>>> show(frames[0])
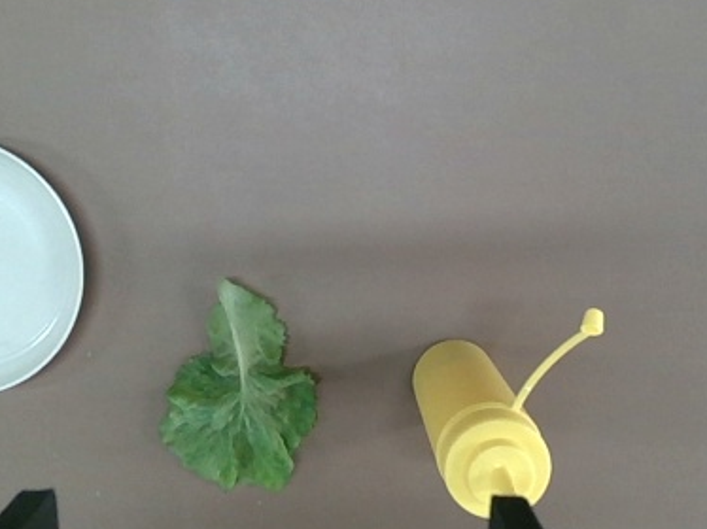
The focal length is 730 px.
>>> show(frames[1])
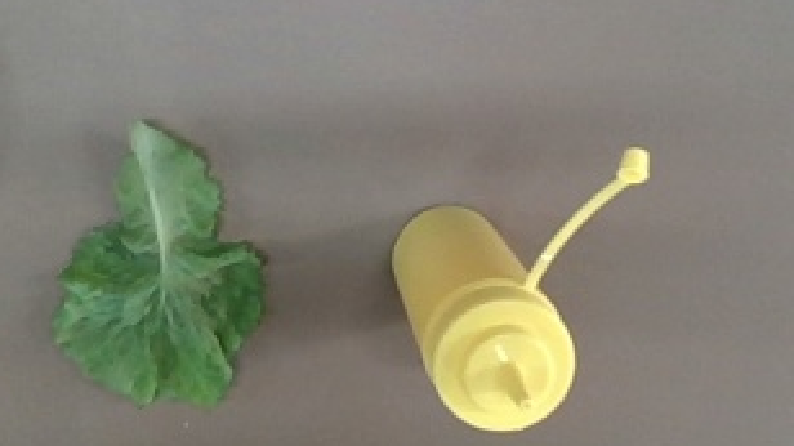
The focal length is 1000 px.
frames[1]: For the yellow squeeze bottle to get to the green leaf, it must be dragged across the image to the left.
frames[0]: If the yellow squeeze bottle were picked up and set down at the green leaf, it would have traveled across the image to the left.
